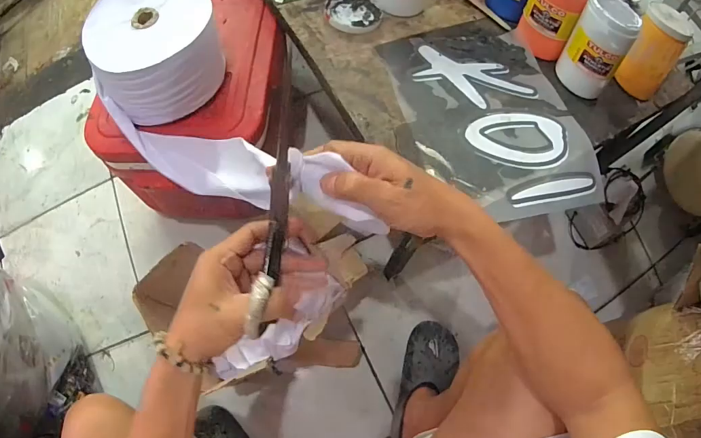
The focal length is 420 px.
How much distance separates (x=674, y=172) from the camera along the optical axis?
837 mm

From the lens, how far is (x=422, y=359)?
2.481 feet

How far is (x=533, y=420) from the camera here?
0.376 m

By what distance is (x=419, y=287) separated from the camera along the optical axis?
854 millimetres

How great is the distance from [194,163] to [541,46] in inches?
23.43

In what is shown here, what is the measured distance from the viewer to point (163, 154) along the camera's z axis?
0.557 m

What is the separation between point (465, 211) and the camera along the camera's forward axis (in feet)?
1.076

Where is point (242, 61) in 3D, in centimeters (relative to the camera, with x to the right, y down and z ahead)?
(-18.2, -27.2, 66.4)

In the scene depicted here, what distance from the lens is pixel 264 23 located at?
692 millimetres

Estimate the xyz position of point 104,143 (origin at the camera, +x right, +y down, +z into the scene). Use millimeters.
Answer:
(-410, -130, 606)

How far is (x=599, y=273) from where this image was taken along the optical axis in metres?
0.872

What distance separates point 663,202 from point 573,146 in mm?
703

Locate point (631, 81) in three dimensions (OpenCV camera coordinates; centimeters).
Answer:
(48.9, -24.1, 57.5)

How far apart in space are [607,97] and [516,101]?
7.01 inches

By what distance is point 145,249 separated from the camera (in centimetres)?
84.7
